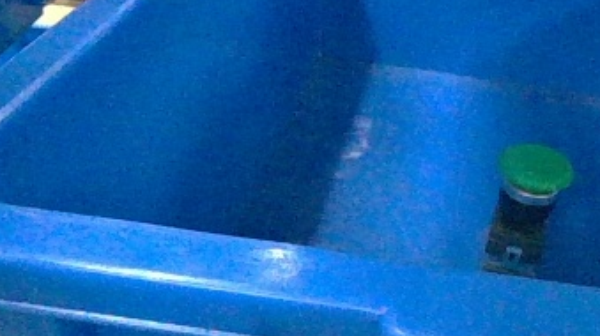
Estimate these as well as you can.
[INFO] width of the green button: 3.7 centimeters
